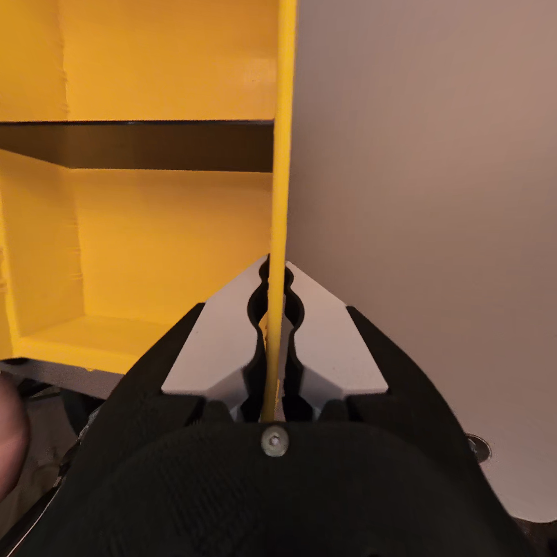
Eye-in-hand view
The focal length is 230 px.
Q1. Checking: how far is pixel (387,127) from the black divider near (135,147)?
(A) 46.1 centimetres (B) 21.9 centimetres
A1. B

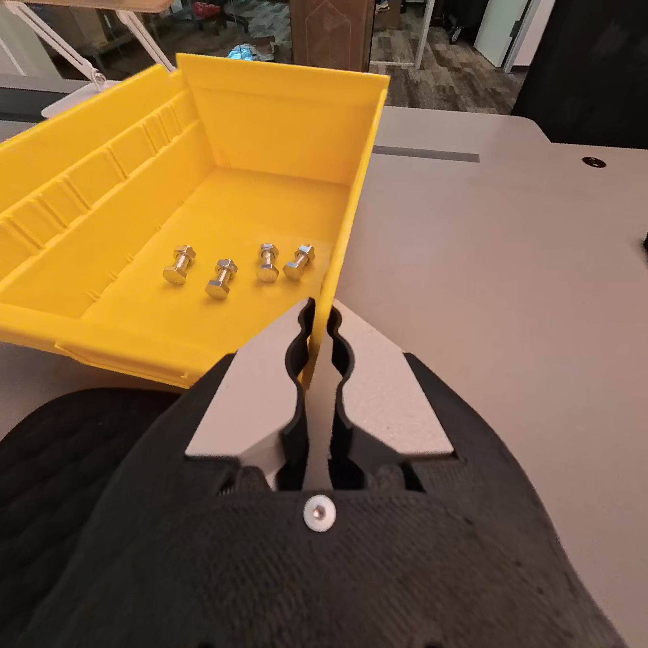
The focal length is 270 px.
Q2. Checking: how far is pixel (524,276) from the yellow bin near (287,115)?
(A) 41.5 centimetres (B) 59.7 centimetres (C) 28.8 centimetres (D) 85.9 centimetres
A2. C

